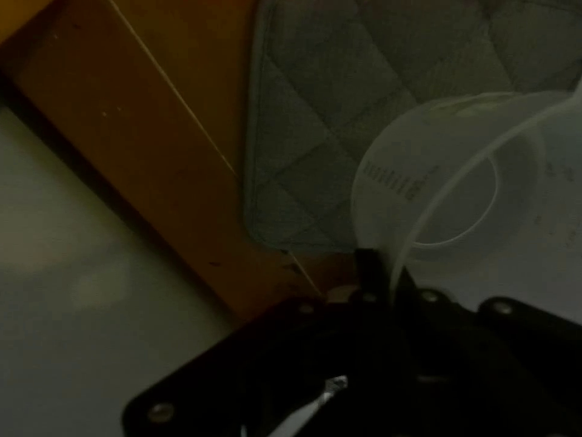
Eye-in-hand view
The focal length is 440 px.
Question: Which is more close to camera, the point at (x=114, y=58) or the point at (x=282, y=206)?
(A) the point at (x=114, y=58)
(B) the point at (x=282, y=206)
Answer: (A) the point at (x=114, y=58)

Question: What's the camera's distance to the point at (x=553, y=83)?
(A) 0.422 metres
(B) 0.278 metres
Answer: (B) 0.278 metres

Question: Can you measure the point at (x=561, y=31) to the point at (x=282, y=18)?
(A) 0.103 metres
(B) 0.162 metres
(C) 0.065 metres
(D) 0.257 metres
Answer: (B) 0.162 metres

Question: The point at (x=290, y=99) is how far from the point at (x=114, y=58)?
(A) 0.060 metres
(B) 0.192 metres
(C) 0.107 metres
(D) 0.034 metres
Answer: (C) 0.107 metres

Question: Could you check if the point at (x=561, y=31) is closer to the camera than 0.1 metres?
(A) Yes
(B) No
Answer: (B) No

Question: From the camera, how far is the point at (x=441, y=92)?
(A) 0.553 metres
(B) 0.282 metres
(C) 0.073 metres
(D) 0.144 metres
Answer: (B) 0.282 metres

